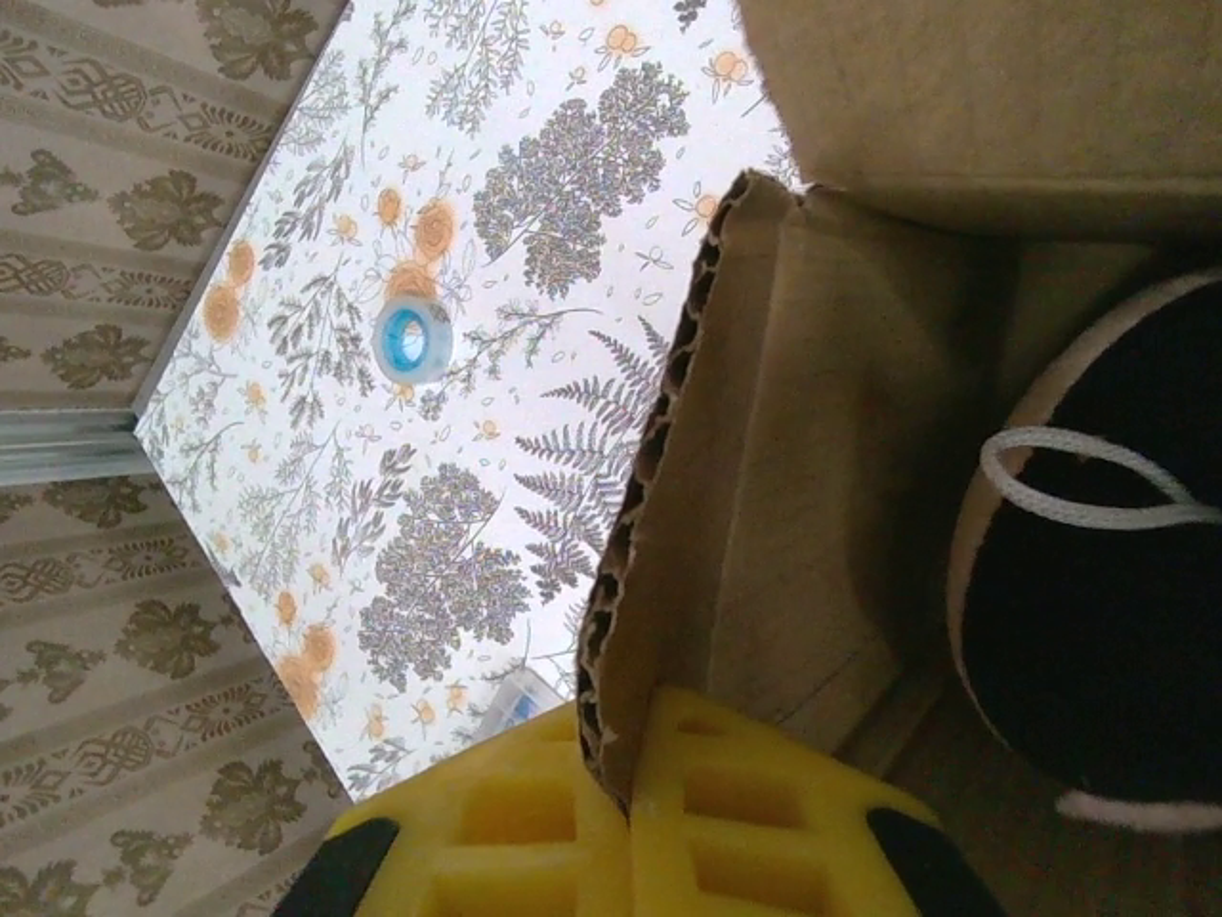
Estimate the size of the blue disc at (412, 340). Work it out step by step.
Actual size ≈ 4.8 cm
Opposite edges: (412, 297), (412, 383)
Size in pixels = 383 - 297 = 86 px
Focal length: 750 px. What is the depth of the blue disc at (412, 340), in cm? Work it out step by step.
Depth = focal length × actual size / size in pixels = 750 × 4.8 / 86 = 41.9 cm
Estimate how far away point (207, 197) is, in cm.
51.8
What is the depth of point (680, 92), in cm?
34.1
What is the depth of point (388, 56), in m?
0.427
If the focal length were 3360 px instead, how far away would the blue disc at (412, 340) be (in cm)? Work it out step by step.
Depth = focal length × actual size / size in pixels = 3360 × 4.8 / 86 = 187.5 cm
